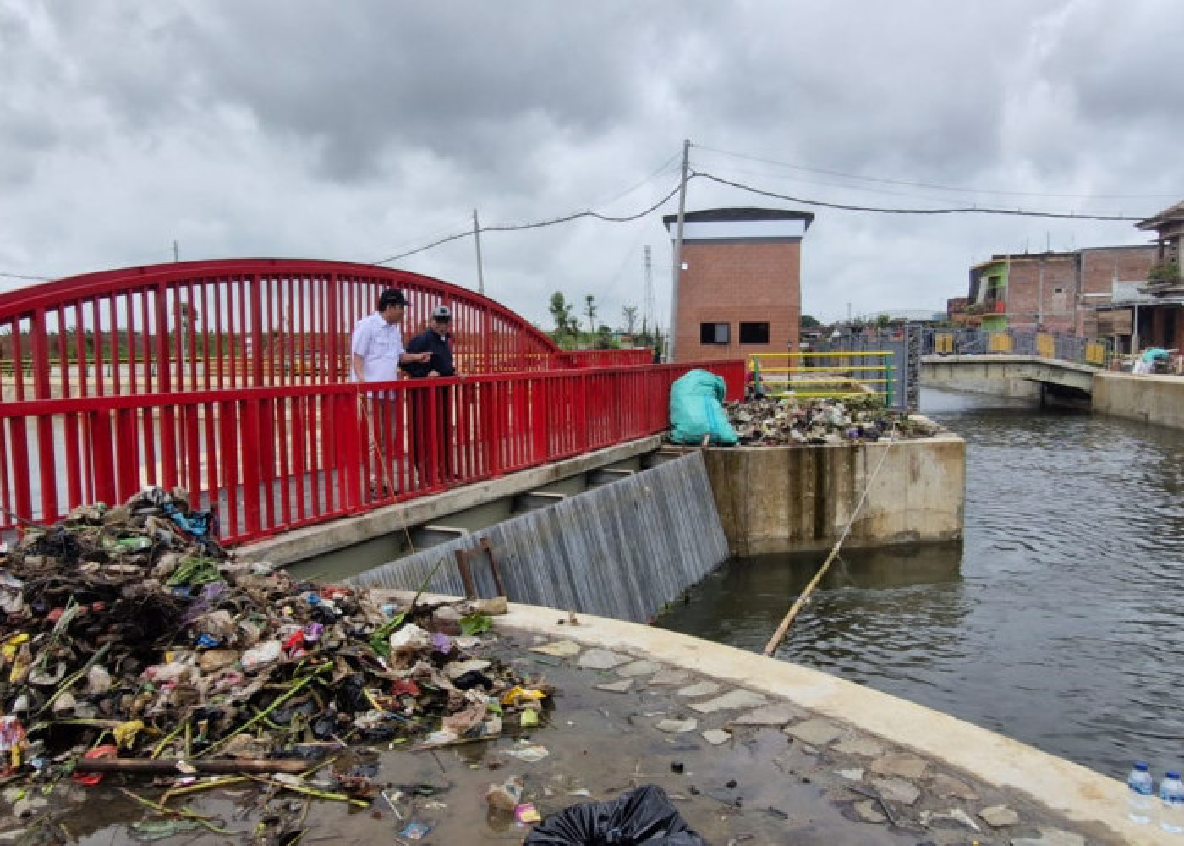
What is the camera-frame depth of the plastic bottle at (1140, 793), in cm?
327.1
